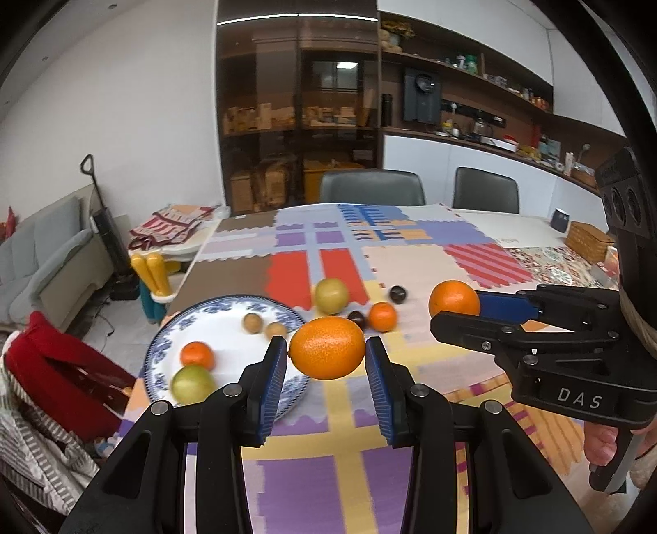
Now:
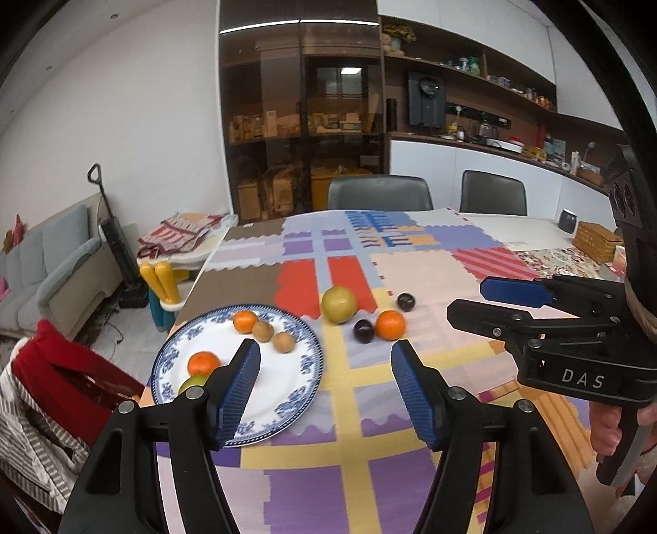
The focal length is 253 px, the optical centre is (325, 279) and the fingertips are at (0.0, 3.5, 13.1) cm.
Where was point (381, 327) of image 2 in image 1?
[373, 319]
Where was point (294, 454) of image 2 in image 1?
[288, 444]
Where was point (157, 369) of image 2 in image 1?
[149, 360]
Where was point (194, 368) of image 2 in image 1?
[187, 358]
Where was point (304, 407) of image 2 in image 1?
[297, 397]
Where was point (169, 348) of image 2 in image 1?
[161, 339]
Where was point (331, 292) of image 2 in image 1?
[323, 283]
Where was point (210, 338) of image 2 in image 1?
[202, 328]
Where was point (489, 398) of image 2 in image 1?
[477, 392]
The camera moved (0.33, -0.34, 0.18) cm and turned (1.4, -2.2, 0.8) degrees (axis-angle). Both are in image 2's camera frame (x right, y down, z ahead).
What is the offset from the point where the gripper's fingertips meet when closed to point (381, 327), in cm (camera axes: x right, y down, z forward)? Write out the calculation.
In image 1: (373, 319)
Lens distortion: small
Corrected for the turn = (373, 319) rotated by (-1.4, 2.2, -0.8) degrees = (384, 325)
Disparity in x = 384 - 381 = 3 px, too small to triangulate
Estimated depth: about 30.3 cm
Right of the camera: about 6.8 cm
Down from the camera: about 6.0 cm
Offset = (right, down, depth) - fingertips = (6.8, 6.0, 30.3) - (0.0, 3.5, 13.1) = (6.8, 2.5, 17.2) cm
Between the fingers? no
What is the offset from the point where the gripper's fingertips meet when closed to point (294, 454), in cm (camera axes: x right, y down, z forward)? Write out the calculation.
In image 1: (288, 444)
Lens distortion: too large to triangulate
Estimated depth: about 19.3 cm
Right of the camera: about -2.9 cm
Down from the camera: about 16.2 cm
Offset = (right, down, depth) - fingertips = (-2.9, 16.2, 19.3) - (0.0, 3.5, 13.1) = (-2.9, 12.7, 6.2) cm
Between the fingers? no
